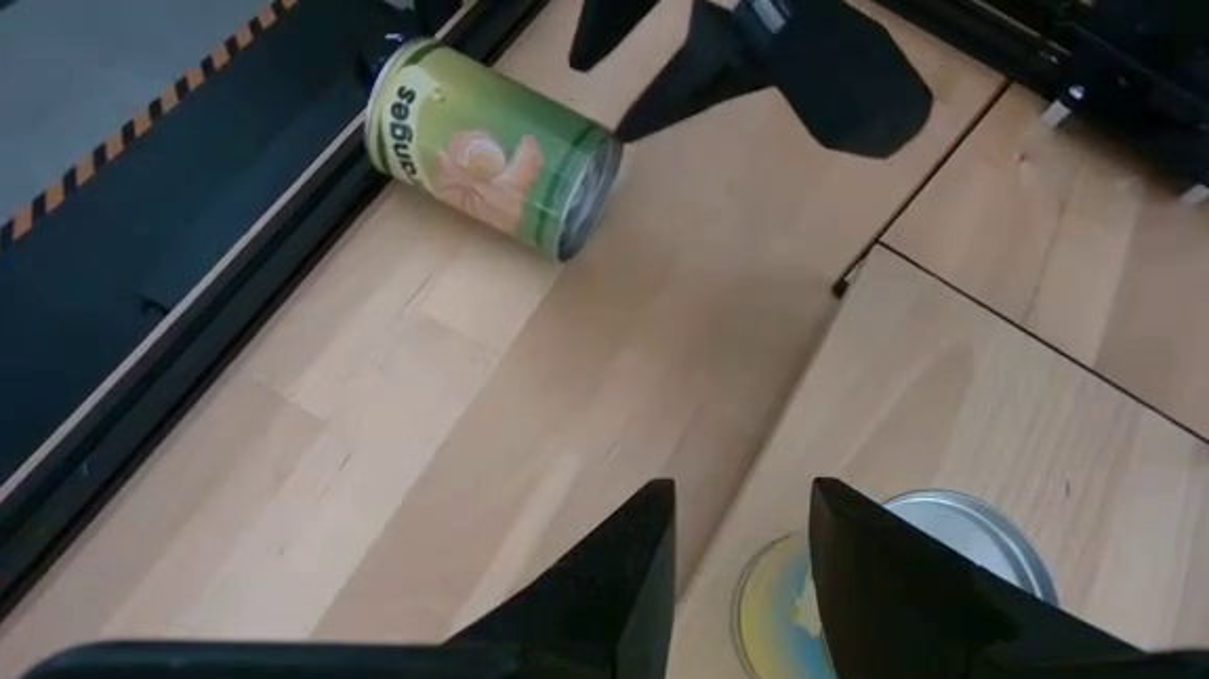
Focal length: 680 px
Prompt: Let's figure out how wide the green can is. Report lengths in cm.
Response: Around 6.2 cm

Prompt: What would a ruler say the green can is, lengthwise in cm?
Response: Around 11.4 cm

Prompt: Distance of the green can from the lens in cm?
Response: Around 29.6 cm

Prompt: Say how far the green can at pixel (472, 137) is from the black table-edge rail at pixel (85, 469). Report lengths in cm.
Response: Around 20.7 cm

